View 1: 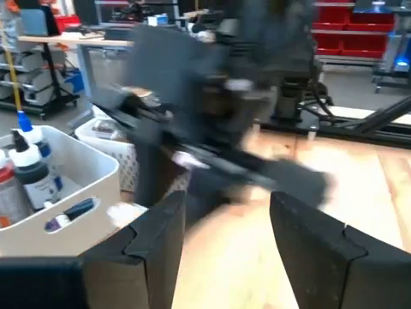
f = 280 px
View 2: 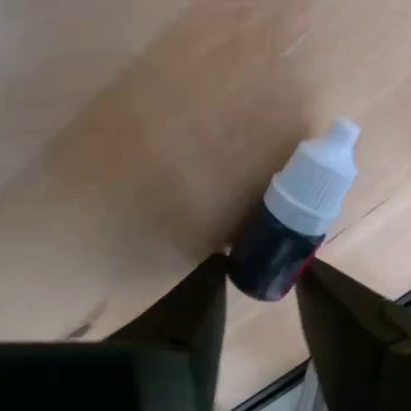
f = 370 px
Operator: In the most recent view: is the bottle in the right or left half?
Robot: right
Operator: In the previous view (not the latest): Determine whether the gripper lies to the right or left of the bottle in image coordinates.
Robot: right
